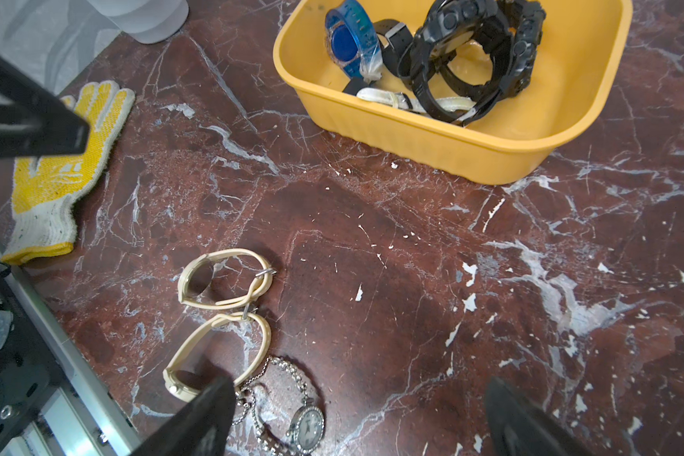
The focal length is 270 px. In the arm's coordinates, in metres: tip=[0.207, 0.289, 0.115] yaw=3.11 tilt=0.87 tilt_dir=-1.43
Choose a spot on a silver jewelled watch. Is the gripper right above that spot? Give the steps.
Silver jewelled watch: at (304, 435)
Spot straight below the gripper: (387, 370)
Error right in the picture ≈ -0.057 m
Error up in the picture ≈ -0.038 m
Picture right, in the arm's axes = (cos(yaw), sin(yaw)) = (cos(3.11), sin(3.11)) = (-1.000, 0.032)
Picture up, in the arm's axes = (-sin(yaw), cos(yaw)) = (-0.032, -1.000)
Move = error right × picture right + error up × picture up = -0.057 × (-1.000, 0.032) + (-0.038) × (-0.032, -1.000) = (0.058, 0.036) m
Goal = tip + move = (0.207, 0.289) + (0.058, 0.036) = (0.265, 0.325) m
Distance to move = √(0.058² + 0.036²) = 0.068 m
Lined up (within 0.02 m)? 0.068 ≥ 0.02, so no
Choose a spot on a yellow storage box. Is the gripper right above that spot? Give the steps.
Yellow storage box: at (495, 151)
Spot straight below the gripper: (387, 370)
Error right in the picture ≈ 0.078 m
Error up in the picture ≈ 0.124 m
Picture right, in the arm's axes = (cos(yaw), sin(yaw)) = (cos(3.11), sin(3.11)) = (-1.000, 0.032)
Picture up, in the arm's axes = (-sin(yaw), cos(yaw)) = (-0.032, -1.000)
Move = error right × picture right + error up × picture up = 0.078 × (-1.000, 0.032) + 0.124 × (-0.032, -1.000) = (-0.082, -0.122) m
Goal = tip + move = (0.207, 0.289) + (-0.082, -0.122) = (0.125, 0.167) m
Distance to move = √((-0.082)² + (-0.122)²) = 0.147 m
Lined up (within 0.02 m)? 0.147 ≥ 0.02, so no
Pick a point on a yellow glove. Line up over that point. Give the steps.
Yellow glove: at (54, 180)
Spot straight below the gripper: (387, 370)
Error right in the picture ≈ -0.375 m
Error up in the picture ≈ 0.178 m
Picture right, in the arm's axes = (cos(yaw), sin(yaw)) = (cos(3.11), sin(3.11)) = (-1.000, 0.032)
Picture up, in the arm's axes = (-sin(yaw), cos(yaw)) = (-0.032, -1.000)
Move = error right × picture right + error up × picture up = -0.375 × (-1.000, 0.032) + 0.178 × (-0.032, -1.000) = (0.369, -0.190) m
Goal = tip + move = (0.207, 0.289) + (0.369, -0.190) = (0.576, 0.099) m
Distance to move = √(0.369² + (-0.190)²) = 0.415 m
Lined up before the move (within 0.02 m)? 0.415 ≥ 0.02, so no
